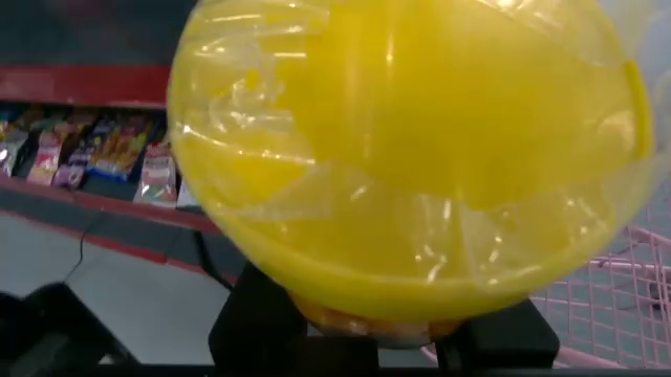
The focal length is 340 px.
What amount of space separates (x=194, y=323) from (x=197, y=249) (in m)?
0.25

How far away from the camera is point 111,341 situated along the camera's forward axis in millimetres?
486

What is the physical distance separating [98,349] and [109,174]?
0.51 metres

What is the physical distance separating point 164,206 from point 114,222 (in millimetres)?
744

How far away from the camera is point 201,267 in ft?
3.72

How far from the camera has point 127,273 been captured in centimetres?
133.2

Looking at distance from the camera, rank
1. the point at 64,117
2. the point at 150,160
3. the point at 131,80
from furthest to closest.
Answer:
the point at 64,117
the point at 150,160
the point at 131,80

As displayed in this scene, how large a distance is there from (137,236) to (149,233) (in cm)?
5.1

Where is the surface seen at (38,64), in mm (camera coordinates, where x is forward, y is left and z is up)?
(361, 311, 132)

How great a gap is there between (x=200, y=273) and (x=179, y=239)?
0.475 ft

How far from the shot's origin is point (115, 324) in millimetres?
1256

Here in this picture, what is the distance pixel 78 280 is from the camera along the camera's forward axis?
1394mm

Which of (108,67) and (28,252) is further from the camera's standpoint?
(28,252)

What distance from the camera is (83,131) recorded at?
0.99 meters

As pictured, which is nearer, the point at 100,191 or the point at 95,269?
the point at 100,191

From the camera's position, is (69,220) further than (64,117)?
Yes

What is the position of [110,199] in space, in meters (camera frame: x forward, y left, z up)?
(0.840, 0.546, -0.024)

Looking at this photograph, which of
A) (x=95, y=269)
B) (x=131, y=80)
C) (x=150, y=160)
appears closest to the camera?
(x=131, y=80)

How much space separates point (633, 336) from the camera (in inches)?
33.65

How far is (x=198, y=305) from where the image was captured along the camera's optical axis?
3.874 ft

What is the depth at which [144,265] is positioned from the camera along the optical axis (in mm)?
1322

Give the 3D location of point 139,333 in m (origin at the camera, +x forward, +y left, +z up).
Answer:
(1.213, 0.684, -0.510)

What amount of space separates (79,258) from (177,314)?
59.6cm
